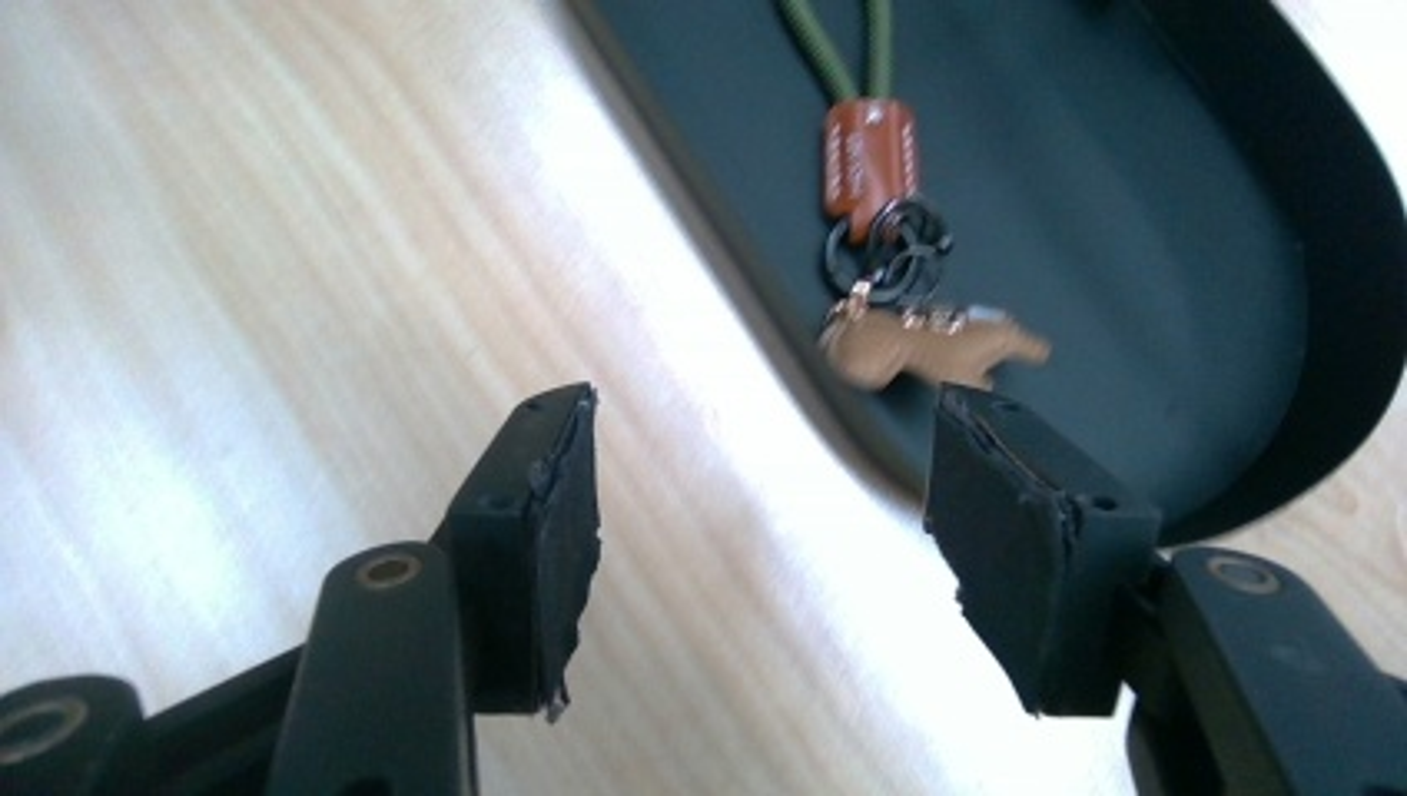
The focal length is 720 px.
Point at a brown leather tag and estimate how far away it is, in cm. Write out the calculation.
Position in the image: (871, 150)
Edges: (871, 101), (871, 220)
Apparent span = 220 - 101 = 119 px
True span: about 3.5 cm
Depth = focal length * true span / apparent span = 720 * 3.5 / 119 = 21.2 cm
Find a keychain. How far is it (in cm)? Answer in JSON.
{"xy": [890, 333], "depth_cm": 18.9}
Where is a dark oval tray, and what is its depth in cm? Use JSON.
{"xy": [1159, 187], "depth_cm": 21.2}
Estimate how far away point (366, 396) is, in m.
0.199
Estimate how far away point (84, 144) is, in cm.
20.9
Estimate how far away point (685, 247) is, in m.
0.208
